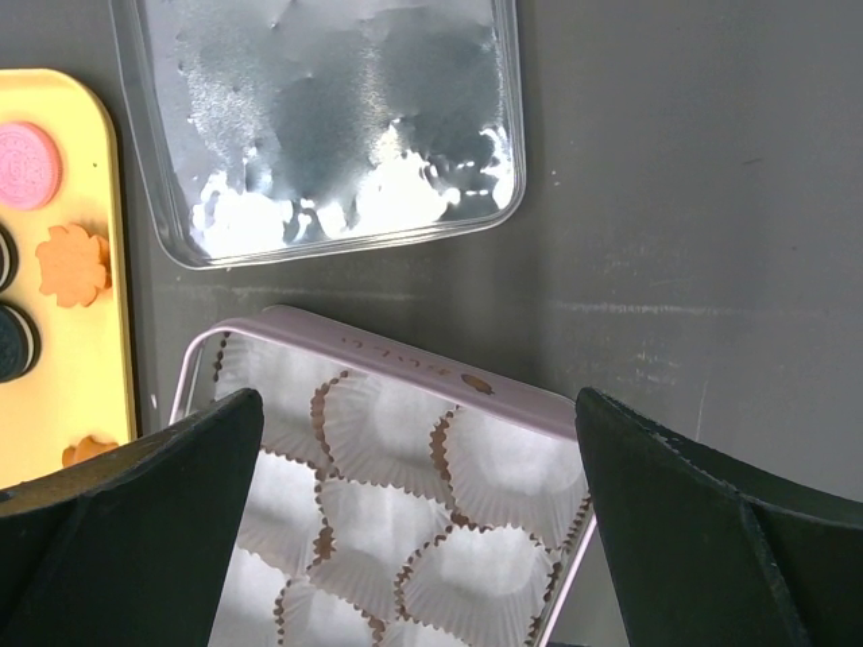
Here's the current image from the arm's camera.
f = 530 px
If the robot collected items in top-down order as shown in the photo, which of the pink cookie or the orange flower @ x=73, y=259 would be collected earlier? the pink cookie
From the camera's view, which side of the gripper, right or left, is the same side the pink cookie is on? left
